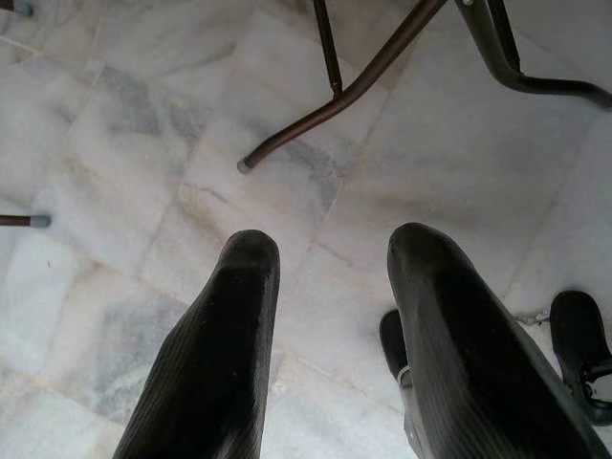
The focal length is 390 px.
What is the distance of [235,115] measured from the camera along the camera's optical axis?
0.747m

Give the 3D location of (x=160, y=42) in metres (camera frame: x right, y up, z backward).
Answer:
(-0.300, 0.378, -0.800)

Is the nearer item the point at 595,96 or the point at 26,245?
the point at 595,96

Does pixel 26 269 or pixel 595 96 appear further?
pixel 26 269

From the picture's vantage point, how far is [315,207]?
704mm

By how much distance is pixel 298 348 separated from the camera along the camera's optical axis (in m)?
0.682

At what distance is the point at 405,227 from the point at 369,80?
44.8 centimetres

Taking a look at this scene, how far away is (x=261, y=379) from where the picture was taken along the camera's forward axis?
6.8 centimetres

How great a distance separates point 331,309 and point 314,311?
0.030 metres

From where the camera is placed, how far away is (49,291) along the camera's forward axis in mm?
766

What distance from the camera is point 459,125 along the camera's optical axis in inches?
26.91

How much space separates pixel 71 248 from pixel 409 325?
83.6 centimetres

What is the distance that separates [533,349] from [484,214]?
2.136 feet

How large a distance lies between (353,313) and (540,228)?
0.336 meters

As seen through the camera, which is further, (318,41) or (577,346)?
(318,41)

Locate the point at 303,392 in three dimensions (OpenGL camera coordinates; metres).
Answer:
(-0.010, -0.273, -0.675)

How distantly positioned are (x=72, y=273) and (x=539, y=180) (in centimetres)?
85.4

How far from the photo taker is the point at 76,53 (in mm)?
834

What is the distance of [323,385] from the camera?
67.1 cm

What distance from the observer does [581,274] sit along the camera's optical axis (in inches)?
24.99

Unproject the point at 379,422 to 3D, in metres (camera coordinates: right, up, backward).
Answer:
(0.114, -0.313, -0.654)
